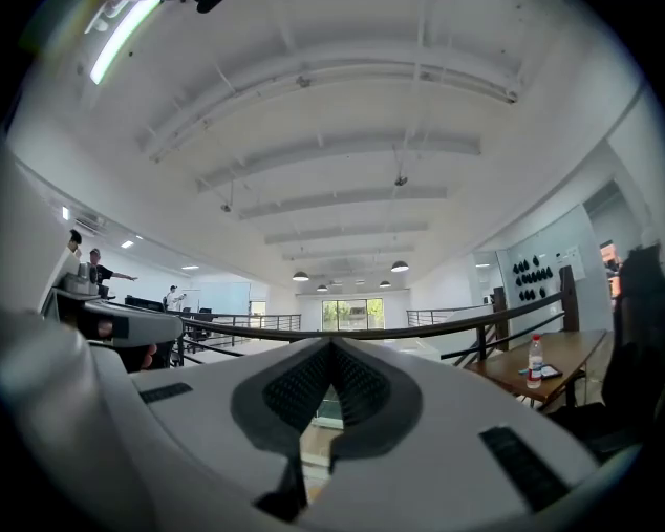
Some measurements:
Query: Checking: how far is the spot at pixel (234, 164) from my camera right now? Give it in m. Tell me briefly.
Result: It's roughly 2.3m from the lens.
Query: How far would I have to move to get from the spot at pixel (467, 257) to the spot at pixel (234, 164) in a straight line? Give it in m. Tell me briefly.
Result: Straight line: 5.4m.
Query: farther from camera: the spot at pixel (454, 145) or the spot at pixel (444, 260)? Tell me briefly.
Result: The spot at pixel (444, 260) is the more distant one.
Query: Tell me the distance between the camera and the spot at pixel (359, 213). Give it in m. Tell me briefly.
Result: Around 4.1m.
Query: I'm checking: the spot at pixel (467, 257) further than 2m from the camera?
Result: yep
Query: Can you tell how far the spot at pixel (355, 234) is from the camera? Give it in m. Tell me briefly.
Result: Somewhere near 4.8m.
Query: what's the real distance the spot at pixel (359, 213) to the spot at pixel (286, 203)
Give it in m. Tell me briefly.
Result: My estimate is 1.9m.
